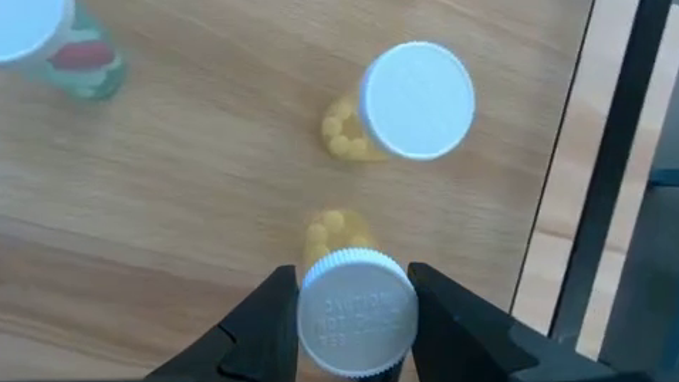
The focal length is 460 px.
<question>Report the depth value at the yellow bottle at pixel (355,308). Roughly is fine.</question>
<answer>9 centimeters</answer>
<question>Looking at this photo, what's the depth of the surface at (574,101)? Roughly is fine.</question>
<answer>35 centimeters</answer>
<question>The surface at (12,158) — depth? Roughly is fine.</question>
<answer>14 centimeters</answer>
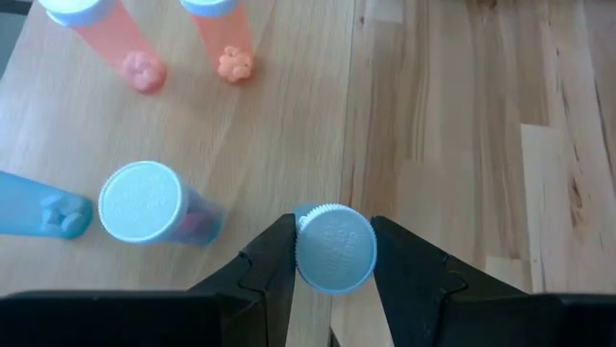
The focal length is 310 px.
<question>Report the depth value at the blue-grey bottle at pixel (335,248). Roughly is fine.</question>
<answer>9 centimeters</answer>
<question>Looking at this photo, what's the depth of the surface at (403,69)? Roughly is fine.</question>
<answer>34 centimeters</answer>
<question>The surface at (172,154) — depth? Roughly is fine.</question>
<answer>16 centimeters</answer>
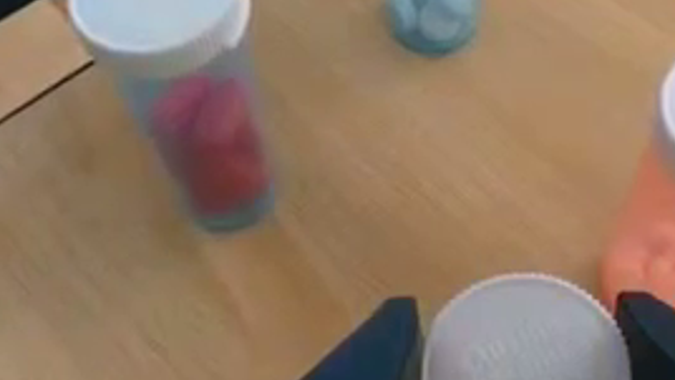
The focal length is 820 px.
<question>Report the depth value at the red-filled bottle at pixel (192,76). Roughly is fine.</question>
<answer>13 centimeters</answer>
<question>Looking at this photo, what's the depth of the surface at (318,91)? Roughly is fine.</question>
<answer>20 centimeters</answer>
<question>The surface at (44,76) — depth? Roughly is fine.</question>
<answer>40 centimeters</answer>
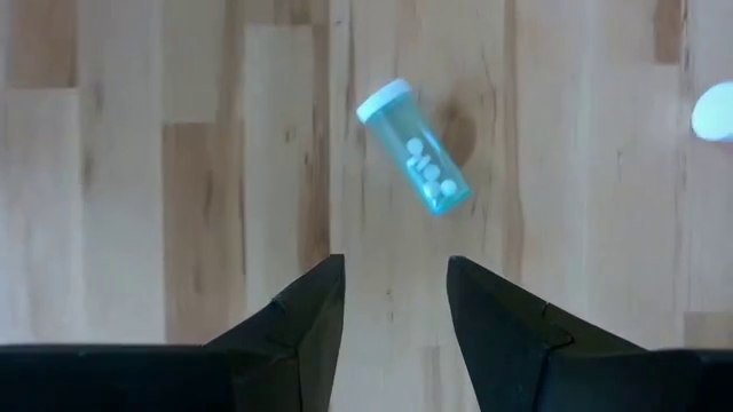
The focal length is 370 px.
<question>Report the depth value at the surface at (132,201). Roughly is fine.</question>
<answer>19 centimeters</answer>
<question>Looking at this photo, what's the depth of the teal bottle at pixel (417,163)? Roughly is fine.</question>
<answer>18 centimeters</answer>
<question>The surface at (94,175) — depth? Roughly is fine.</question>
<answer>19 centimeters</answer>
